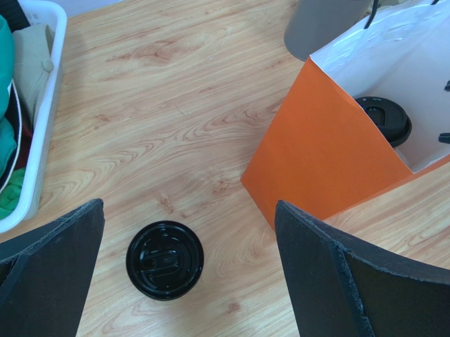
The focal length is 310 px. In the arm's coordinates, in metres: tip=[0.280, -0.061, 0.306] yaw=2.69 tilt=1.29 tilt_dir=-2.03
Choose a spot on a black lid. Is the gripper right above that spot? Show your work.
Black lid: at (164, 258)
Spot straight below the gripper: (186, 265)
Error right in the picture: about -0.027 m
Error up in the picture: about 0.008 m
Picture right, in the arm's axes = (cos(yaw), sin(yaw)) = (cos(2.69), sin(2.69)) = (-0.900, 0.436)
Picture up, in the arm's axes = (-sin(yaw), cos(yaw)) = (-0.436, -0.900)
Move = error right * picture right + error up * picture up = -0.027 * (-0.900, 0.436) + 0.008 * (-0.436, -0.900) = (0.021, -0.019) m
Target = tip + move = (0.280, -0.061) + (0.021, -0.019) = (0.301, -0.080) m
Length of the move = sqrt(0.021^2 + (-0.019)^2) = 0.028 m
Lined up (within 0.02 m)? 0.028 >= 0.02, so no
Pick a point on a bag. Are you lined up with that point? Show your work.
Bag: at (326, 163)
Spot straight below the gripper: (186, 265)
Error right in the picture: about 0.119 m
Error up in the picture: about 0.070 m
Picture right, in the arm's axes = (cos(yaw), sin(yaw)) = (cos(2.69), sin(2.69)) = (-0.900, 0.436)
Picture up, in the arm's axes = (-sin(yaw), cos(yaw)) = (-0.436, -0.900)
Move = error right * picture right + error up * picture up = 0.119 * (-0.900, 0.436) + 0.070 * (-0.436, -0.900) = (-0.138, -0.011) m
Target = tip + move = (0.280, -0.061) + (-0.138, -0.011) = (0.142, -0.072) m
Length of the move = sqrt((-0.138)^2 + (-0.011)^2) = 0.138 m
Lined up (within 0.02 m)? 0.138 >= 0.02, so no
